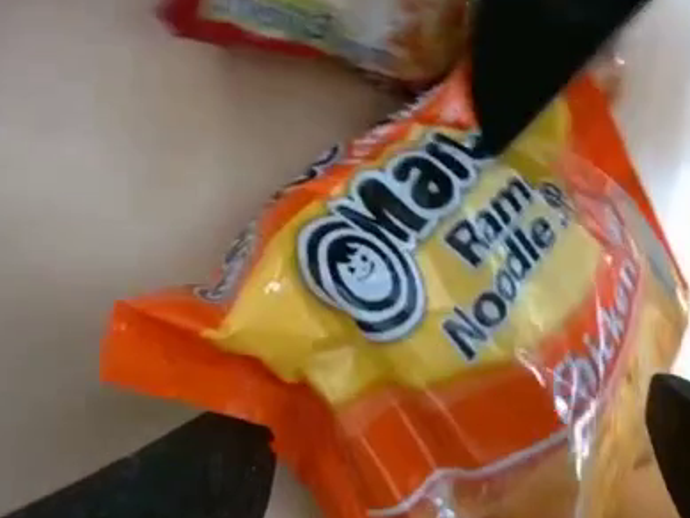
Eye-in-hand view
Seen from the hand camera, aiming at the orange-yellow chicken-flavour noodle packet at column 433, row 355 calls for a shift up.
